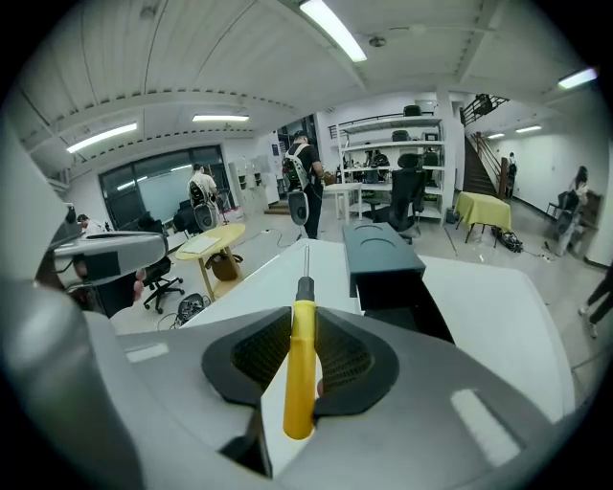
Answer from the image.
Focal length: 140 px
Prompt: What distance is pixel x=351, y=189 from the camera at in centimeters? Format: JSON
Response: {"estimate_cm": 215}

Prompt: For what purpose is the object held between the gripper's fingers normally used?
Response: Turning screws

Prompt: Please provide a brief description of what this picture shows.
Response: A gripper holds a yellow-handled screwdriver above a white table in a large, bright room where several people, chairs and shelves are visible in the background.

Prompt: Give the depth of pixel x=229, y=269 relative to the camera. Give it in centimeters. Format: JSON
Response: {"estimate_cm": 120}

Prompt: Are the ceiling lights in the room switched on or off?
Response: The ceiling lights are switched on.

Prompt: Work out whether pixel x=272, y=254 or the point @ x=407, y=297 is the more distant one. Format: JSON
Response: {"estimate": "pixel x=272, y=254"}

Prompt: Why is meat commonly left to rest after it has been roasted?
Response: Resting allows the juices to redistribute, so that the meat stays moist when it is carved.

